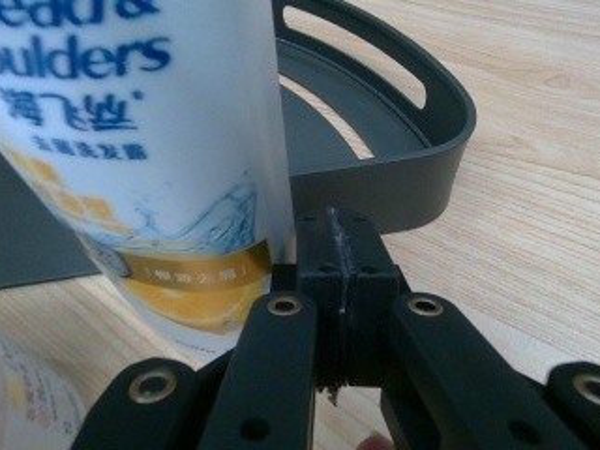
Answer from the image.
From the camera, how far is the surface at (480,270)?
[a] 22.3 cm
[b] 15.3 cm
b
depth from camera for the surface at (445,203)
[a] 5.6 cm
[b] 16.8 cm
[c] 9.7 cm
b
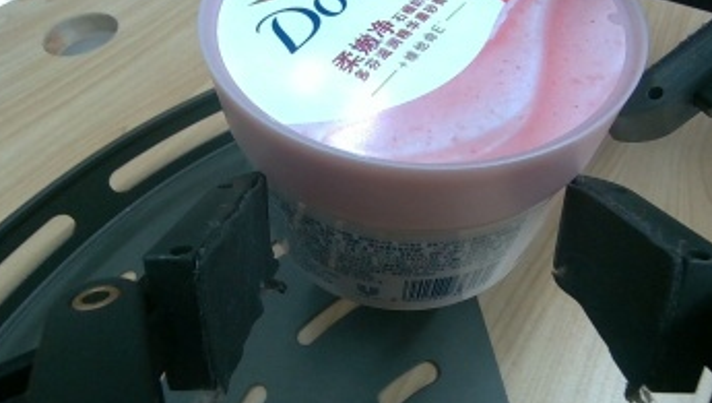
From the camera, how far is the tub at (422,96)?
[a] 7.4 cm
[b] 4.8 cm
a
depth from camera for the surface at (15,317)
[a] 19.2 cm
[b] 42.0 cm
a
